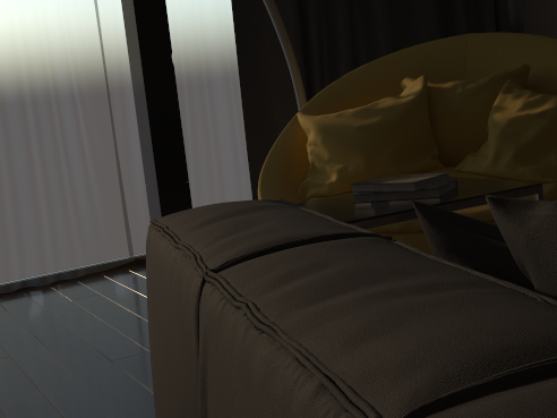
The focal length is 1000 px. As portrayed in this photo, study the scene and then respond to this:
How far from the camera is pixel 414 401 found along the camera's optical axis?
698 mm

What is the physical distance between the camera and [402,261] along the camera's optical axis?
1153 millimetres

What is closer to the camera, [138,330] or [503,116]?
[503,116]

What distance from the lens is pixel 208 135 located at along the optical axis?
5.60 meters

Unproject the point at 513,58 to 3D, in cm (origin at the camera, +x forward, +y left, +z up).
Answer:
(415, -100, 64)

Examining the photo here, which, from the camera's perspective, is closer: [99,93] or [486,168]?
[486,168]

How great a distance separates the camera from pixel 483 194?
2388mm

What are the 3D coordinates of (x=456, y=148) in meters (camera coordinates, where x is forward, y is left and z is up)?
(3.95, -0.71, 0.24)

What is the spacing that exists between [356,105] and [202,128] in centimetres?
145

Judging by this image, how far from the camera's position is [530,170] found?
11.6ft

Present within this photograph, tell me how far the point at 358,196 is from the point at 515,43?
195 cm

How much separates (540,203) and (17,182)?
4.45 metres

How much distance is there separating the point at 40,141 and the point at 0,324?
3.63 ft

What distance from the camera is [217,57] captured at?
18.4 ft

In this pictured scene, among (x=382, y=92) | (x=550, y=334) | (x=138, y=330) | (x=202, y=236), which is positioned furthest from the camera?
(x=382, y=92)

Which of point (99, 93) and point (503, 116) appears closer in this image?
point (503, 116)

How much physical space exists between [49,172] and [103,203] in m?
0.31

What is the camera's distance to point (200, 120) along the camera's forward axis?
5580 mm

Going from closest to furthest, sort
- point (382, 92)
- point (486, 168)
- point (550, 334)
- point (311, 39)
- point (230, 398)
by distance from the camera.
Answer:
point (550, 334) → point (230, 398) → point (486, 168) → point (382, 92) → point (311, 39)

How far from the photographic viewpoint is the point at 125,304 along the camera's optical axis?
4533mm

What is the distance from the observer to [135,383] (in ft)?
10.8

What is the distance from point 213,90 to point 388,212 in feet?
11.4

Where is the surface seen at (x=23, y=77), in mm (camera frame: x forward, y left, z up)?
(5106, 1232, 650)
